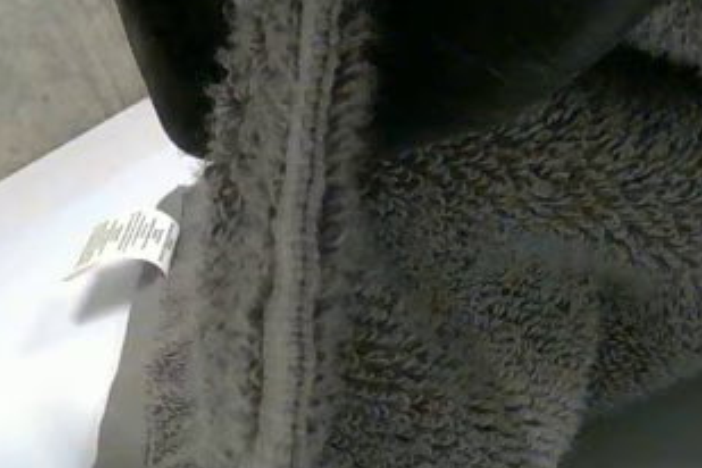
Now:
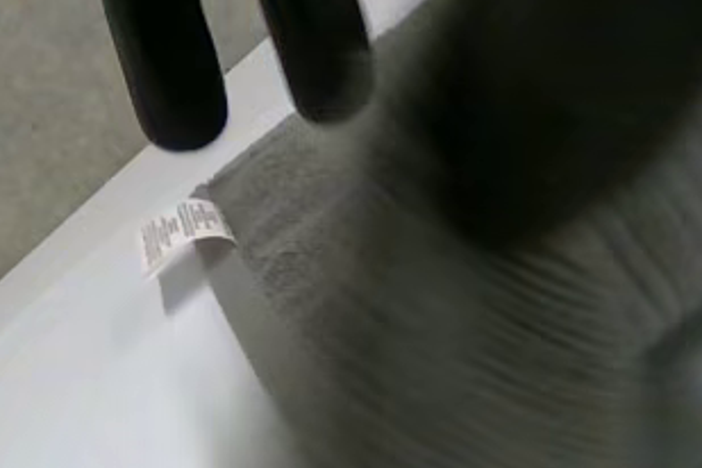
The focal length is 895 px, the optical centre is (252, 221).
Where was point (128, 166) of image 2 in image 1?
out of view
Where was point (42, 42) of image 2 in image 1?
out of view
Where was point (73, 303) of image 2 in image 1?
out of view
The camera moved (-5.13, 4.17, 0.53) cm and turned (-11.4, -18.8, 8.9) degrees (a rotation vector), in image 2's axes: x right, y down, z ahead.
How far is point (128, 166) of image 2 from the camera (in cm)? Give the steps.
Same point in image 1: out of view, so can't triangulate
Depth by eye ≈ 67.3 cm
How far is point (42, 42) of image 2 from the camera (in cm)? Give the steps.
Same point in image 1: out of view, so can't triangulate
Depth by eye ≈ 64.3 cm
